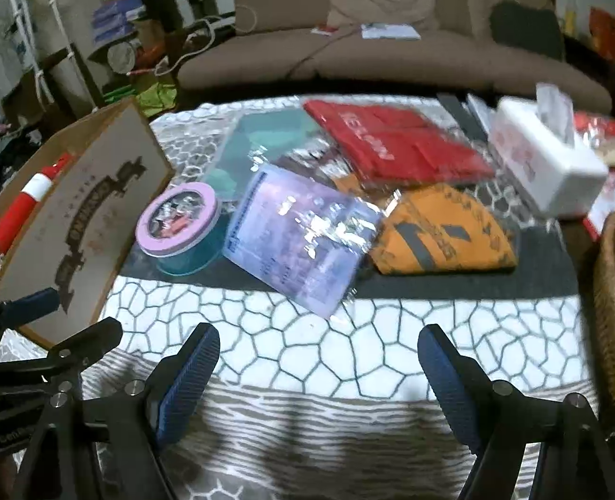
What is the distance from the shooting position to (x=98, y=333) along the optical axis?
0.417 ft

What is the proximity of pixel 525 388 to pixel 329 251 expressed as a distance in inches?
8.74

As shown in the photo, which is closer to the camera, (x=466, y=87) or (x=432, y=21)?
(x=466, y=87)

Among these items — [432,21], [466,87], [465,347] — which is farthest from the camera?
[432,21]

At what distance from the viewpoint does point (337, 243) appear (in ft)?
0.864

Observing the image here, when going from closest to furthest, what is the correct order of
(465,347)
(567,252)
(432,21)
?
(465,347)
(567,252)
(432,21)

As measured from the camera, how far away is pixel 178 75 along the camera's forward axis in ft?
3.284

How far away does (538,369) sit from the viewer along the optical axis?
0.621ft

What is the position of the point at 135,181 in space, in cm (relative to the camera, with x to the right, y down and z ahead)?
(-24.0, -9.5, 35.5)

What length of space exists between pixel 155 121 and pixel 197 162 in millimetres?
317

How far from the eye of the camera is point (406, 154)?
0.314 metres

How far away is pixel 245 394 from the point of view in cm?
22.7

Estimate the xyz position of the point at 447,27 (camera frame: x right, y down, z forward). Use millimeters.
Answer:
(642, -1037, 964)

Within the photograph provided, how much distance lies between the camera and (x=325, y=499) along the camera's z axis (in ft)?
0.537

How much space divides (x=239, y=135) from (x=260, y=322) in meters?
0.347

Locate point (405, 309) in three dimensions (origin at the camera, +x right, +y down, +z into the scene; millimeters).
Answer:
(88, 54, 254)

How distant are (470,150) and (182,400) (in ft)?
1.409

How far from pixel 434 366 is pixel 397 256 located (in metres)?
0.175

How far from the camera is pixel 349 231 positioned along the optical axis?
0.859 feet

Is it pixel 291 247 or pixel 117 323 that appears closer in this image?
pixel 117 323

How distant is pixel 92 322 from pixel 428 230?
0.392 m

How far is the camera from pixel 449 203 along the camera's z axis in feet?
0.910

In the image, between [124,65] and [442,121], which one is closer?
[442,121]
